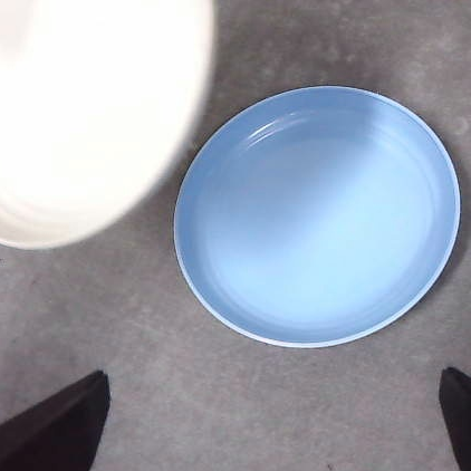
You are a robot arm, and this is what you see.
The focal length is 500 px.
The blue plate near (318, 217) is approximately 19.9 centimetres in width.
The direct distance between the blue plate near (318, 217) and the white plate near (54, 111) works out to 18.7 centimetres.
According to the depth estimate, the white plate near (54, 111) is 30.3 centimetres from the camera.
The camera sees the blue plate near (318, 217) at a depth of 37.1 centimetres.
